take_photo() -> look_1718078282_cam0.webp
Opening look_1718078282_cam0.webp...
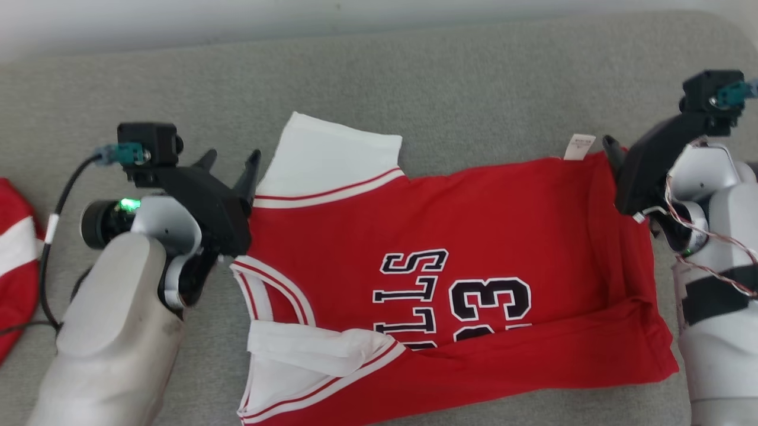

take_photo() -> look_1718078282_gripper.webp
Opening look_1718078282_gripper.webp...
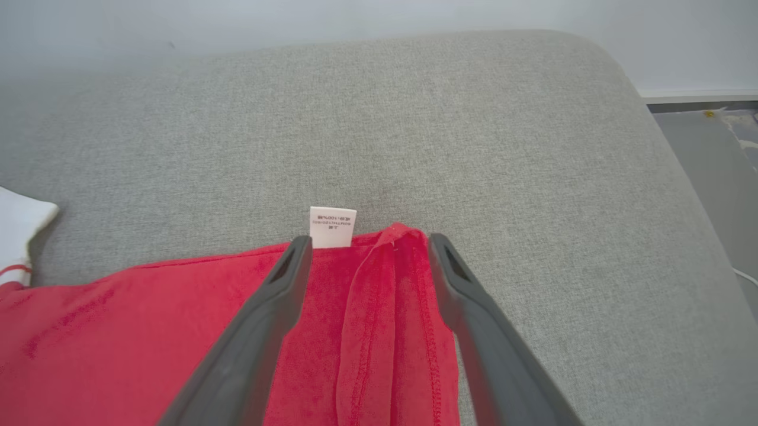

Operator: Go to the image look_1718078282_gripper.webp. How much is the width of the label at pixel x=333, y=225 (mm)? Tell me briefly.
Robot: The label at pixel x=333, y=225 is approximately 26 mm in width.
